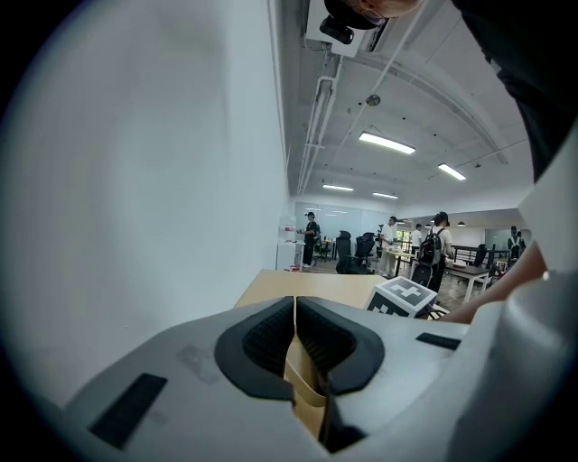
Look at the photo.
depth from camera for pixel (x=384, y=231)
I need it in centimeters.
329
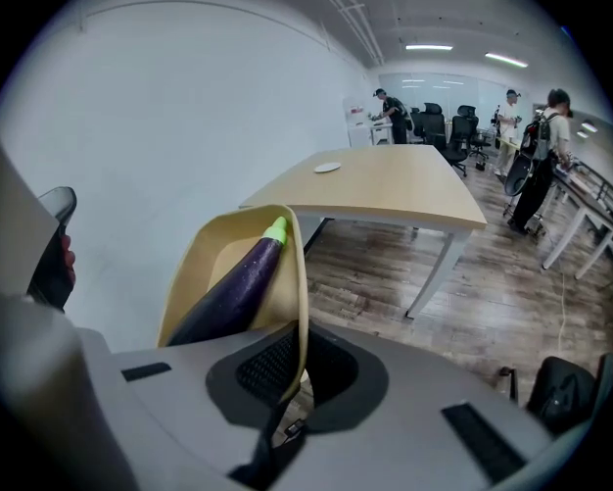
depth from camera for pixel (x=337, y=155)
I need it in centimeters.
96
